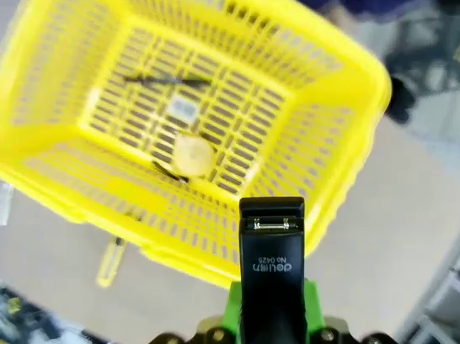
The width of the round yellow tape measure near x=192, y=155 is 5.8 centimetres.
Between the round yellow tape measure near x=192, y=155 and the black stapler near x=271, y=283, the more distant from the lens is the round yellow tape measure.
Going straight from the slim black pen near x=167, y=80 to the black stapler near x=271, y=283 covers 36.5 centimetres.
